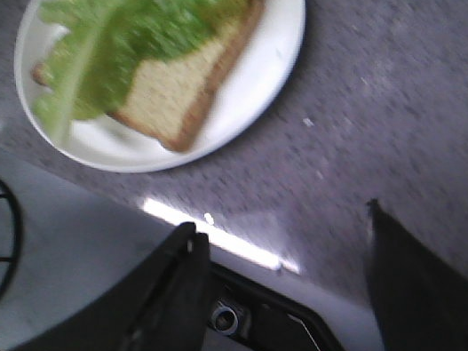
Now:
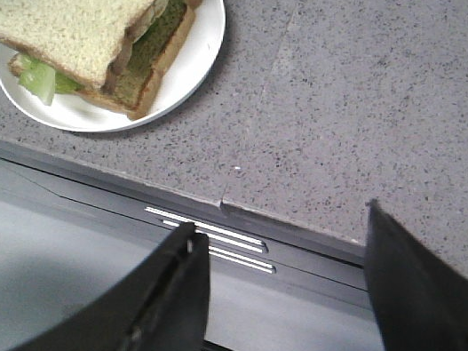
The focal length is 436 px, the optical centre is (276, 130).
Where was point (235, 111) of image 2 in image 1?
[306, 147]
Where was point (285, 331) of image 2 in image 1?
hidden
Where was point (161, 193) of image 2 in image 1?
hidden
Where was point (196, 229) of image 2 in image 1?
on the gripper
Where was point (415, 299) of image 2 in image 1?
on the gripper
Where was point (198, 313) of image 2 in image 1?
on the gripper
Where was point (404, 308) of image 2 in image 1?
on the gripper
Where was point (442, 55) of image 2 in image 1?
out of view
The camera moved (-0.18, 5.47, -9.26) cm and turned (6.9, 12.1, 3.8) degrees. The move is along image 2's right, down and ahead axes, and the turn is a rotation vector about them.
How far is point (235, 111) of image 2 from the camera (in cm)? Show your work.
Match in image 1: (306, 147)
Lens distortion: small
With the camera's turn undone = (306, 147) rotated by (-6.9, -12.1, -3.8) degrees = (216, 202)
Parallax in y = 202 - 111 = 91 px
Pixels from centre = 202 - 130 = 72 px
Depth = (focal length * move down - pixels from centre * move ahead) / parallax = (436 * 5.47 - 72 * (-9.26)) / 91 = (2384.92 - (-666.72)) / 91 = 3051.64 / 91 = 33.5 cm
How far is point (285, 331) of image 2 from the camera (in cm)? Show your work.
Match in image 1: hidden, so can't triangulate
Depth ≈ 103.0 cm
